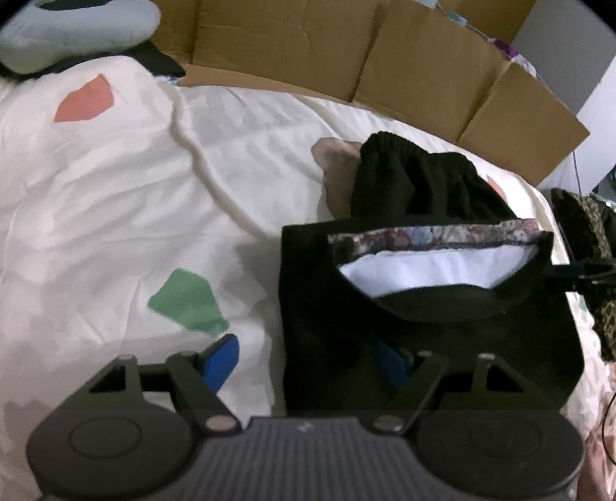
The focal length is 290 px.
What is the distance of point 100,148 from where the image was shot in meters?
0.197

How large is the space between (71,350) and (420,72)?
552 millimetres

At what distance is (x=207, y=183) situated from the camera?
222 millimetres

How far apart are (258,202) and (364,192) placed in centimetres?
9.0

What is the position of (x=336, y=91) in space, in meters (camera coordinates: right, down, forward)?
(0.054, -0.308, 0.416)

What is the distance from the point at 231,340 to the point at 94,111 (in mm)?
280

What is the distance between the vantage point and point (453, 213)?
25.8cm

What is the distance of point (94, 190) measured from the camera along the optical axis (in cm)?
18.4

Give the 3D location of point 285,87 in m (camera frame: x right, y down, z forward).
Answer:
(-0.033, -0.308, 0.405)

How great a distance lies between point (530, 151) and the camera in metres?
0.392

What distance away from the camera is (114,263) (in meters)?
0.167

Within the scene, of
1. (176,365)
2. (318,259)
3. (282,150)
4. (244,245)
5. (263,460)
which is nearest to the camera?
(263,460)

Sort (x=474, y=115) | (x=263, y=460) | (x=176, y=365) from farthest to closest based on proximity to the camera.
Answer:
(x=474, y=115), (x=176, y=365), (x=263, y=460)

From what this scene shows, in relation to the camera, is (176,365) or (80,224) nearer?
(176,365)

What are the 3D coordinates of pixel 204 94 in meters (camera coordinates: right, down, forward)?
(-0.128, -0.224, 0.292)

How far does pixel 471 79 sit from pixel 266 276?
46.2 cm

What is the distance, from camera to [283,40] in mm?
349

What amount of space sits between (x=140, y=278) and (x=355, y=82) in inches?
17.33

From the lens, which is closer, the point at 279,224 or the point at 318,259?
the point at 318,259

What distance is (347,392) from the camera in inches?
5.54

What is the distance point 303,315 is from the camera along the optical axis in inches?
6.51

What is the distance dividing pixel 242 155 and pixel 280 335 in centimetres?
17.2

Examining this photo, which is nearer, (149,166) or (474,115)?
(149,166)
